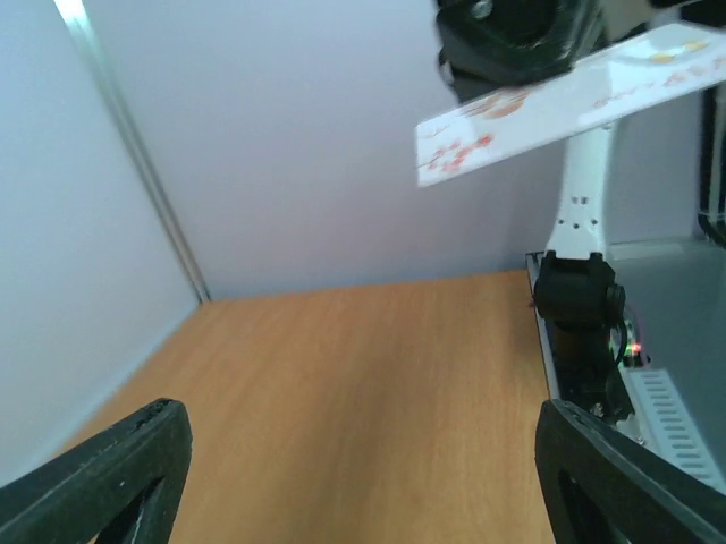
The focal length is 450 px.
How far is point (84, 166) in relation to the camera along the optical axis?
78.7 centimetres

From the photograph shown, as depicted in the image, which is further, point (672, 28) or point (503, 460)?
point (503, 460)

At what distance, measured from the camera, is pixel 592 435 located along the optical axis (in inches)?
2.96

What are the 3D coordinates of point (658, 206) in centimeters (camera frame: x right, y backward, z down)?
(49.5, -72.8, -10.3)

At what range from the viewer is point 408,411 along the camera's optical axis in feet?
1.83

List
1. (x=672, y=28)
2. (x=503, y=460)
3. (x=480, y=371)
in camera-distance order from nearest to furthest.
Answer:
(x=672, y=28) → (x=503, y=460) → (x=480, y=371)

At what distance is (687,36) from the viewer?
0.394ft

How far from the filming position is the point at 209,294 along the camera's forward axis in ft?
3.43

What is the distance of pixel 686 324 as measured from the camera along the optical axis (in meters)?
0.56

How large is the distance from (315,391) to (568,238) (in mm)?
390

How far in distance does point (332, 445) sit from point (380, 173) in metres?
0.48

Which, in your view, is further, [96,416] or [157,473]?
[96,416]

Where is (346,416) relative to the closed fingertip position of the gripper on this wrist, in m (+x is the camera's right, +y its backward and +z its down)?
(-0.017, -0.481, 0.158)

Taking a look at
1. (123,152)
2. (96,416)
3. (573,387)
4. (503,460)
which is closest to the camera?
(503,460)

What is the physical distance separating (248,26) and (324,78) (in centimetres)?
15.3

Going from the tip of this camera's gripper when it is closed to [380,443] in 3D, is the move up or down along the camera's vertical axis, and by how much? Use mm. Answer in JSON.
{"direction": "down", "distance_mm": 173}

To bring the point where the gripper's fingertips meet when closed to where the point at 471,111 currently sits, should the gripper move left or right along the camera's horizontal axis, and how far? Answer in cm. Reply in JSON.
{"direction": "right", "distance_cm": 3.6}

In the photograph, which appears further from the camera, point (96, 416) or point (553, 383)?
point (96, 416)

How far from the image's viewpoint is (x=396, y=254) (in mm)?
874

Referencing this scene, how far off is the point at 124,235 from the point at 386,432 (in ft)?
2.10

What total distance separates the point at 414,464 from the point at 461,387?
128mm

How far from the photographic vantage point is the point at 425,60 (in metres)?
0.70

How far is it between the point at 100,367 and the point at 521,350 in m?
0.70

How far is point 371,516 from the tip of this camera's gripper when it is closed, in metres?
0.41

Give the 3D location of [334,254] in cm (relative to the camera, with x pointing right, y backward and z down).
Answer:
(-5.2, -90.7, -2.9)

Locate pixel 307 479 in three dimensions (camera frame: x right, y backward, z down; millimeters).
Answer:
(-59, -504, 241)

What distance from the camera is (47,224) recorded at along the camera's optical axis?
2.338 feet
